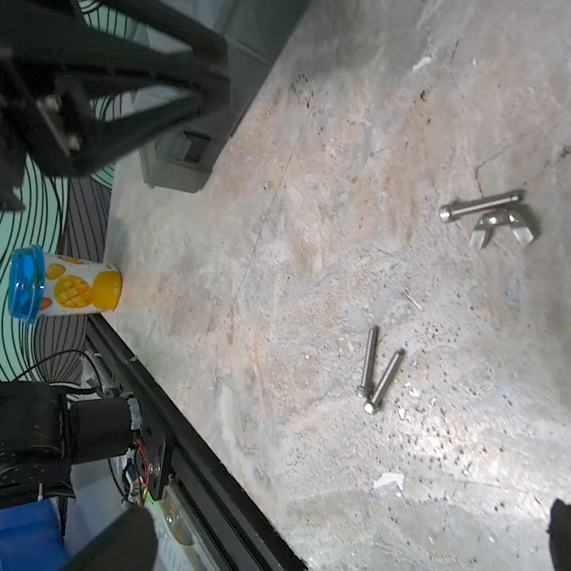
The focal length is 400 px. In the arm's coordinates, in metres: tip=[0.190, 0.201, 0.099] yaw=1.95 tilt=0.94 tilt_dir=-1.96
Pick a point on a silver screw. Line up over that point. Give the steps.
Silver screw: pixel (396, 359)
Where the gripper would land: (511, 458)
Gap right in the picture ≈ -0.054 m
Gap up in the picture ≈ 0.037 m
Picture right, in the arm's axes = (cos(yaw), sin(yaw)) = (cos(1.95), sin(1.95)) = (-0.370, 0.929)
Picture up, in the arm's axes = (-sin(yaw), cos(yaw)) = (-0.929, -0.370)
Move = gap right × picture right + gap up × picture up = -0.054 × (-0.370, 0.929) + 0.037 × (-0.929, -0.370) = (-0.014, -0.064) m
New position = tip + move = (0.190, 0.201) + (-0.014, -0.064) = (0.176, 0.137) m
Distance to move = √((-0.014)² + (-0.064)²) = 0.066 m
Lined up to begin with (within 0.02 m)? 0.066 ≥ 0.02, so no
